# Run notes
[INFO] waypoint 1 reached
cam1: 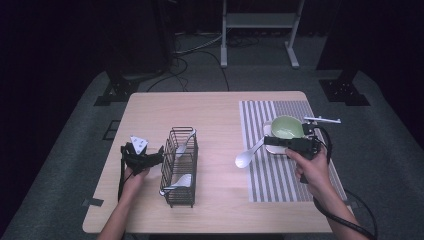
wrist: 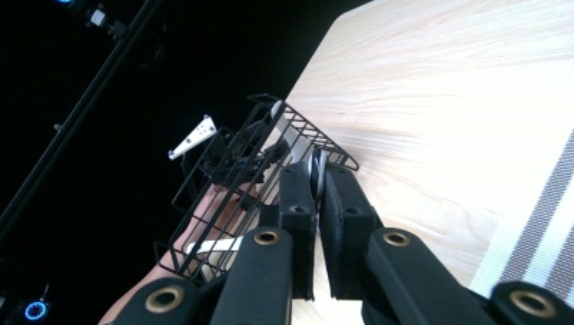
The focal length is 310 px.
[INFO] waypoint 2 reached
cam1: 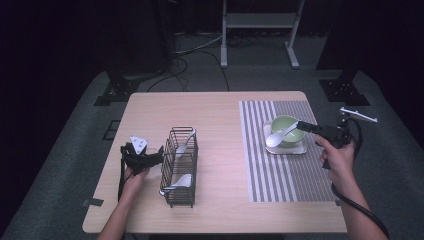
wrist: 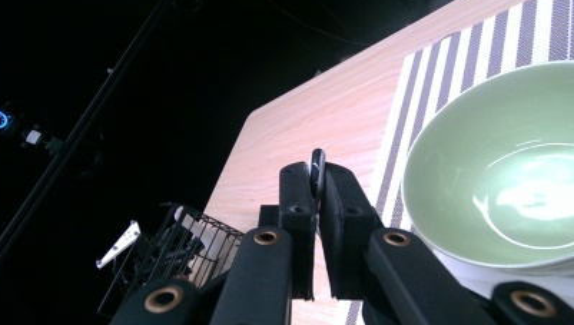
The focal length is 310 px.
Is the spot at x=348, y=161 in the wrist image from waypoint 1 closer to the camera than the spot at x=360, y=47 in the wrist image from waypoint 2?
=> yes
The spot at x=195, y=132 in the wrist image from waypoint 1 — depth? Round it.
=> approximately 44 centimetres
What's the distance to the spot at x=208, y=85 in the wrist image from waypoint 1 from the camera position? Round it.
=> approximately 119 centimetres
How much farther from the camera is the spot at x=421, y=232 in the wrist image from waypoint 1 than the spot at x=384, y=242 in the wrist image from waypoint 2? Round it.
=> 21 centimetres
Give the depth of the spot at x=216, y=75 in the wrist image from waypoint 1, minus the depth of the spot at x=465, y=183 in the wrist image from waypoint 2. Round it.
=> 97 centimetres
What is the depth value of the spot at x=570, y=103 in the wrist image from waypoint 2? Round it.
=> approximately 18 centimetres
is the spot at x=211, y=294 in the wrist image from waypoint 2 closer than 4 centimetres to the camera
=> no
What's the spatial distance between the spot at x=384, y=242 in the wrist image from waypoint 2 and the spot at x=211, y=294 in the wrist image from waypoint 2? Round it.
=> approximately 4 centimetres
